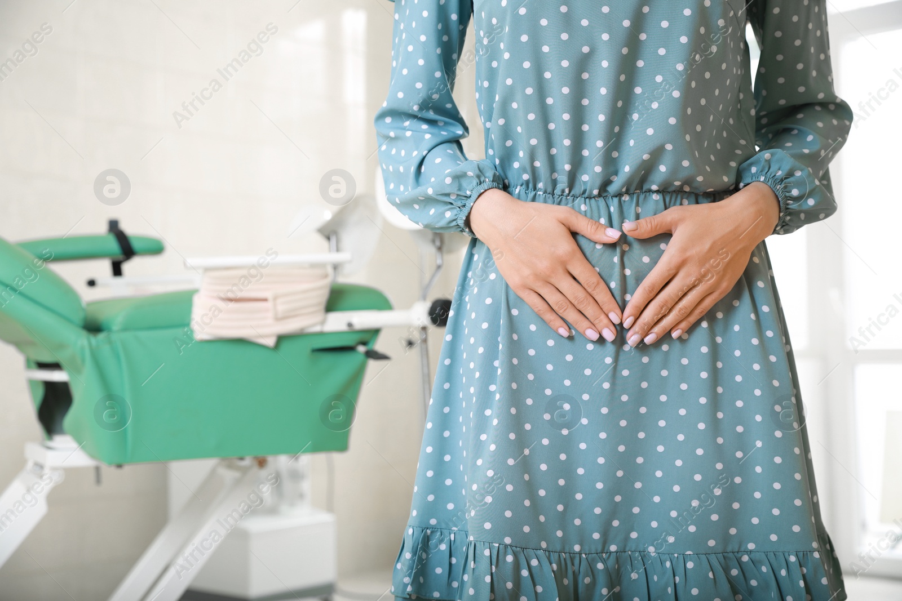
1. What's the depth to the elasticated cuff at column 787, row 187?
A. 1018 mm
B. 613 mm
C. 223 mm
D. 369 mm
A.
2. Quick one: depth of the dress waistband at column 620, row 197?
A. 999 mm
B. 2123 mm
A.
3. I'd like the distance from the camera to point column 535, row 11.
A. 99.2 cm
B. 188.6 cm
A.
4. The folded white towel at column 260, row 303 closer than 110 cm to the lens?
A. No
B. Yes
A.
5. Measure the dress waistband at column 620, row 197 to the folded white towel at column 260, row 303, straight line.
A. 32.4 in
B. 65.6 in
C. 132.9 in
A.
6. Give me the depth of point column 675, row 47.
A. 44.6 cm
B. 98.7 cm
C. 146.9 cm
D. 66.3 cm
B.
